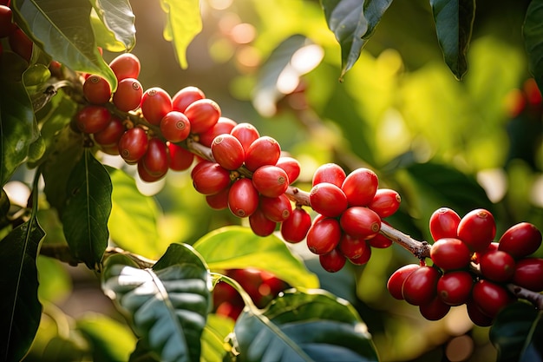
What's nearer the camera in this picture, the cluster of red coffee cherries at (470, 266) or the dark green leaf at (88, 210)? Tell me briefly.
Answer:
The cluster of red coffee cherries, by the look of it.
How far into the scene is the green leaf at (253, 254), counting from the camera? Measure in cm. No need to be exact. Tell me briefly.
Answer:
Roughly 35 centimetres from the viewpoint.
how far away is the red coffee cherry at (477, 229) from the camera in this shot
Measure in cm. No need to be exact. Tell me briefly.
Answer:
Its depth is about 26 centimetres.
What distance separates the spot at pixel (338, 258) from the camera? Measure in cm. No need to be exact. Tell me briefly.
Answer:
Around 29 centimetres.
